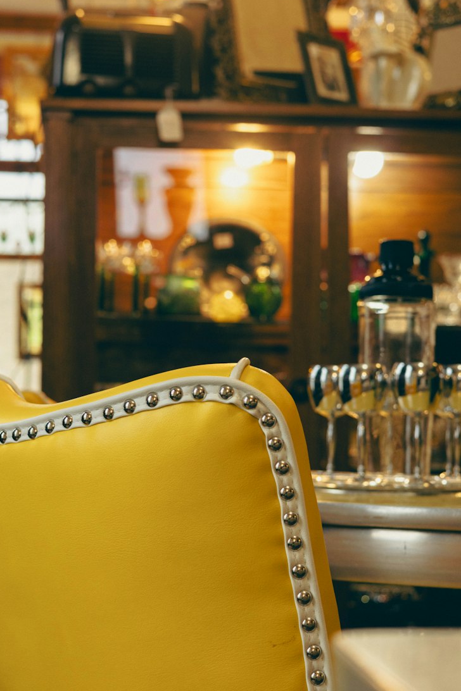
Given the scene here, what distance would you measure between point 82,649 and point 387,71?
6.98 ft

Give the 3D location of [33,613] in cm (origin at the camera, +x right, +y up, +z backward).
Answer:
(-17, -22, -72)

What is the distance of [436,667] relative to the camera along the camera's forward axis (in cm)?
26

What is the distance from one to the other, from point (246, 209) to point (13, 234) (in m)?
3.55

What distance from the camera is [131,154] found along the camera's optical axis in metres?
2.43

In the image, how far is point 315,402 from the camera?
1212 mm

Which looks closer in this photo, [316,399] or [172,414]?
[172,414]

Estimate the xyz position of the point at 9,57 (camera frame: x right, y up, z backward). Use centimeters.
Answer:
(-145, 189, -577)

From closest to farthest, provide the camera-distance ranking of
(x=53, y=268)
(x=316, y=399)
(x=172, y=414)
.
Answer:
(x=172, y=414) → (x=316, y=399) → (x=53, y=268)

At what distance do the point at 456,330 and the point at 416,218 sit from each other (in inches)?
15.1

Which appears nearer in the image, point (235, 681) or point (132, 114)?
point (235, 681)

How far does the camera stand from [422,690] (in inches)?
9.7

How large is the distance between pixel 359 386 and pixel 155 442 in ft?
1.85

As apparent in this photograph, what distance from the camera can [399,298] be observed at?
1.33m

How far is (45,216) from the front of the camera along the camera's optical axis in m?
2.31

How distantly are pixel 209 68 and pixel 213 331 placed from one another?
0.74m

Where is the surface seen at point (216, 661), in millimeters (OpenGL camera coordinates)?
(-10, -232, -632)

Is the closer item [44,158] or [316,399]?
[316,399]

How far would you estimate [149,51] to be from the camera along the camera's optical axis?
2.37 meters

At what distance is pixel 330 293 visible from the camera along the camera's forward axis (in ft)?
7.90

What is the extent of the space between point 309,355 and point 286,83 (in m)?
0.77

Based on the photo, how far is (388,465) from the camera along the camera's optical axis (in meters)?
1.35

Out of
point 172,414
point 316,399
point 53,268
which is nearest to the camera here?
point 172,414
